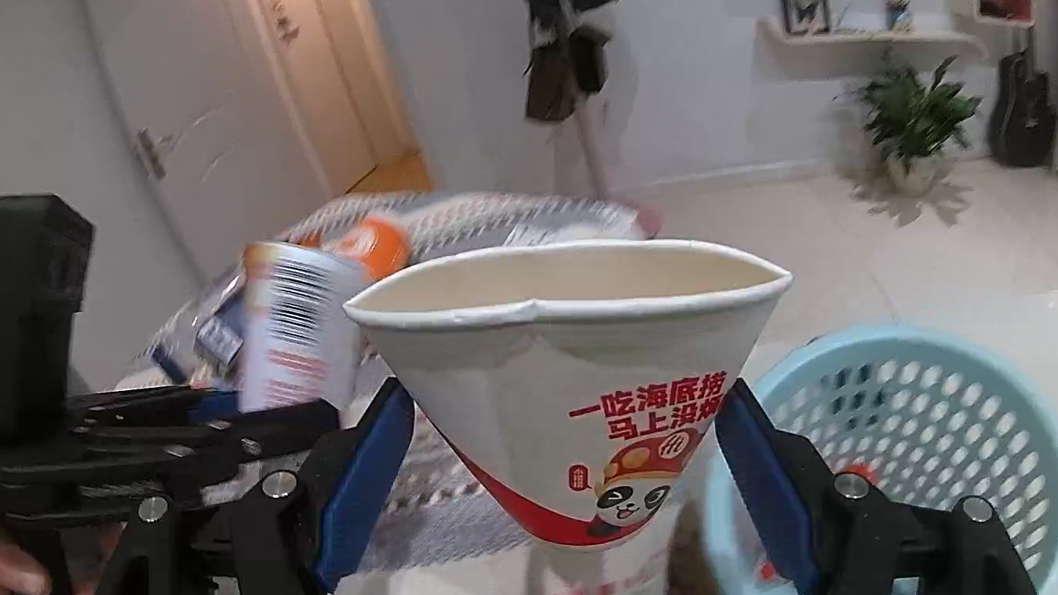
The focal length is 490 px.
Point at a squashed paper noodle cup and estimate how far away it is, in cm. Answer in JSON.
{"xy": [577, 371], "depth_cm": 8.8}
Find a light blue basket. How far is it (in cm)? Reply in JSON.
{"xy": [943, 424], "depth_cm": 30.5}
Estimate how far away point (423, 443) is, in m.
0.26
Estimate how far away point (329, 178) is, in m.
2.59
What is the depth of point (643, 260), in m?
0.12
